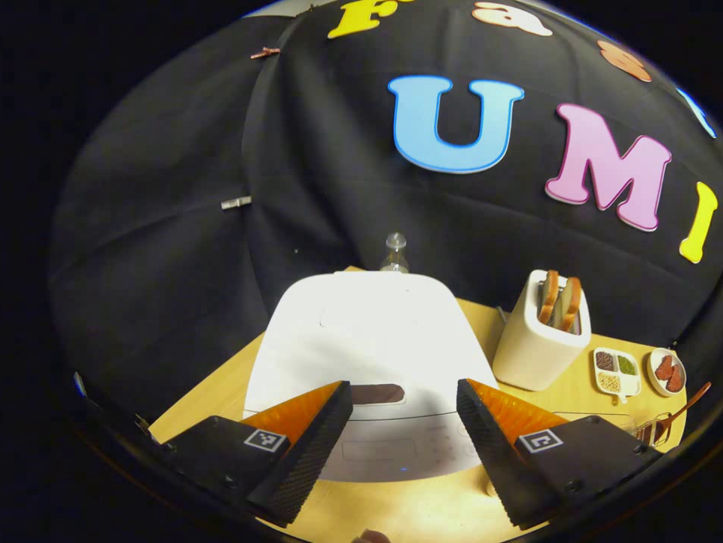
### Camera distance of the spot at pixel (x=410, y=197)? (Unit: inches)
22.0

### Depth check: which is nearer the camera, the spot at pixel (x=333, y=187) or the spot at pixel (x=478, y=187)?
spot at pixel (x=478, y=187)

### In this picture, how far from the camera is the spot at pixel (x=349, y=149)? (Unit: inches)
22.4

### Between the spot at pixel (x=509, y=136) and the spot at pixel (x=349, y=149), what's the distance? (Unit: inches)
15.9

### The spot at pixel (x=310, y=202) from the spot at pixel (x=478, y=187), distance? (Unit: inches)
18.7

### Depth reading at the spot at pixel (x=310, y=202)? (Unit: inches)
27.3

